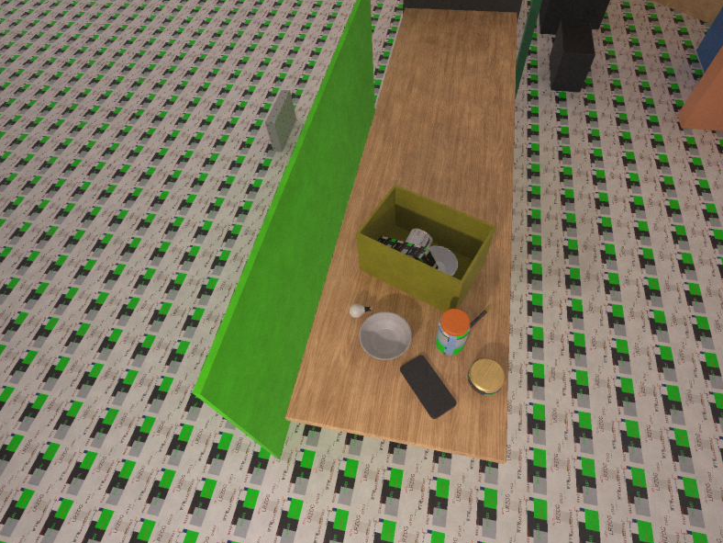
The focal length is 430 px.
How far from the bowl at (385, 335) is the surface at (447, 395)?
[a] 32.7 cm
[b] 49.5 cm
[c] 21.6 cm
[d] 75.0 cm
c
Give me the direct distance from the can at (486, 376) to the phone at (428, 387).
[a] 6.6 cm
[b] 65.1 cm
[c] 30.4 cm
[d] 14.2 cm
d
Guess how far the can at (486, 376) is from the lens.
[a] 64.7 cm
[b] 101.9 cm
b
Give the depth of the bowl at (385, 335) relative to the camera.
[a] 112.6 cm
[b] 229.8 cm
a
